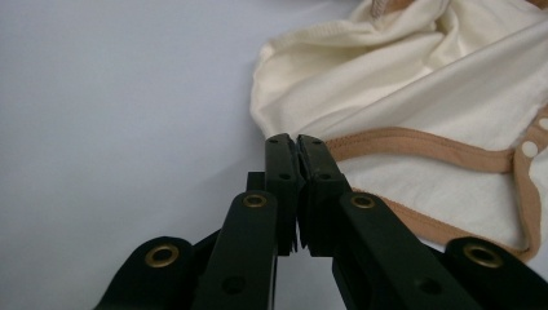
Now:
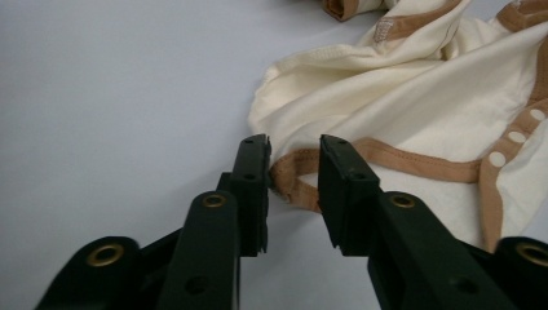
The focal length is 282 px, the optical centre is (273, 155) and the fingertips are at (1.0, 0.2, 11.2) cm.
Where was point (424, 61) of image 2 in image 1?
[421, 34]
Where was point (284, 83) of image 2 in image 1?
[282, 63]
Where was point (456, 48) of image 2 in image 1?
[455, 19]
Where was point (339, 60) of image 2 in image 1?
[338, 37]
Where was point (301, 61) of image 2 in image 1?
[299, 38]
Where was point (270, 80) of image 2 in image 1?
[266, 60]
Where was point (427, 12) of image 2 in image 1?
out of view
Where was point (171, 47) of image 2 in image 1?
[155, 28]
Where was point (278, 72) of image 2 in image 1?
[274, 51]
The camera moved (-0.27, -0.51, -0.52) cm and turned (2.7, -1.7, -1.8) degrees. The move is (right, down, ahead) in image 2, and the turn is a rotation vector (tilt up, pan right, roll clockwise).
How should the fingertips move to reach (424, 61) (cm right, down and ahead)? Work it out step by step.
Match in image 1: (421, 34)
Lens distortion: small
Corrected for the turn = (421, 34) rotated by (-2.7, 1.7, 1.8) degrees = (432, 52)
Parallax in y = 52 - 61 = -9 px, too small to triangulate
Estimated depth ≈ 17.2 cm
Right of the camera = (x - centre x) * depth / focal length = (424 - 273) * 17.2 / 282 = 9.2 cm
Down from the camera = (y - centre y) * depth / focal length = (61 - 155) * 17.2 / 282 = -5.7 cm
From the fingertips = (right, down, depth) - fingertips = (9.2, -5.7, 17.2) - (1.0, 0.2, 11.2) = (8.2, -5.9, 6.0) cm
Would closing now pinch that exact spot? no
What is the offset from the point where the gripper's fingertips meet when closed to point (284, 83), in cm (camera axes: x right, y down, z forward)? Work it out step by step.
Match in image 1: (282, 63)
Lens distortion: small
Corrected for the turn = (282, 63) rotated by (-2.7, 1.7, 1.8) degrees = (293, 78)
Parallax in x = 293 - 284 = 9 px, too small to triangulate
Estimated depth ≈ 16.2 cm
Right of the camera = (x - centre x) * depth / focal length = (284 - 273) * 16.2 / 282 = 0.6 cm
Down from the camera = (y - centre y) * depth / focal length = (83 - 155) * 16.2 / 282 = -4.1 cm
From the fingertips = (right, down, depth) - fingertips = (0.6, -4.1, 16.2) - (1.0, 0.2, 11.2) = (-0.4, -4.3, 5.0) cm
Would closing now pinch that exact spot? no
